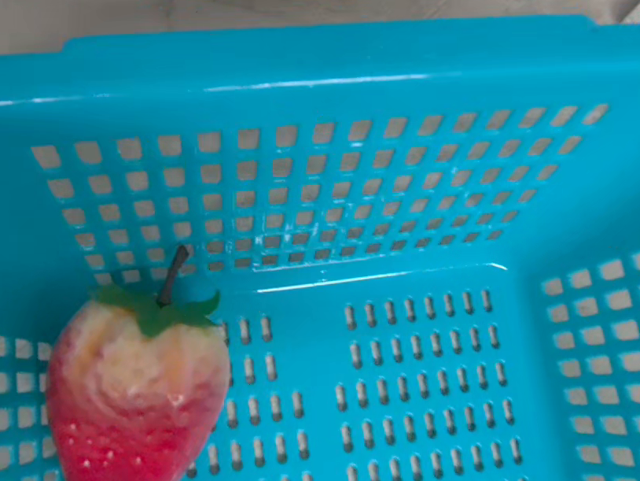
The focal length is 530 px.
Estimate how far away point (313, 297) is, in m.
0.22
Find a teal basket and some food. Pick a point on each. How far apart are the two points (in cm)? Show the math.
Teal basket: at (517, 231), depth ~ 21.3 cm
Food: at (140, 371), depth ~ 16.2 cm
Difference across the image ~ 14.6 cm
Depth difference = 21.3 - 16.2 = 5.1 cm
Total distance = sqrt(difference across the image**2 + depth difference**2) = sqrt(14.6**2 + 5.1**2) = 15.5 cm
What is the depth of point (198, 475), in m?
0.20
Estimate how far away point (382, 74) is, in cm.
13.3
